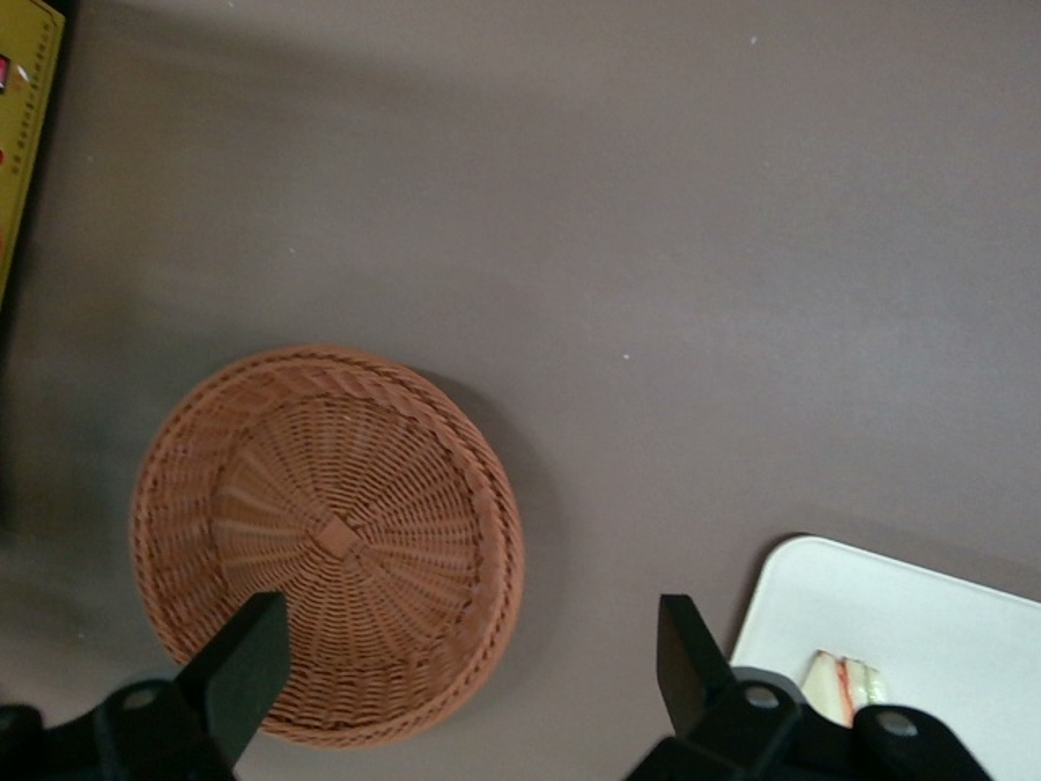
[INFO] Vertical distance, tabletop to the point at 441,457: 1.7 centimeters
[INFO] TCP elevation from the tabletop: 31.2 centimeters
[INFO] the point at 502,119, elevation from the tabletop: 0.0 centimeters
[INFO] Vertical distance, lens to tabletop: 46.8 centimeters
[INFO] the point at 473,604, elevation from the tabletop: 2.5 centimeters
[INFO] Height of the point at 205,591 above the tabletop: 2.5 centimeters
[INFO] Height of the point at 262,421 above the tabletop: 1.6 centimeters
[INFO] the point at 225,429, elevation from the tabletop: 2.7 centimeters
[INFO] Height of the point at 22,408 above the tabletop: 0.0 centimeters
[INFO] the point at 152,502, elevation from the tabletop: 5.1 centimeters
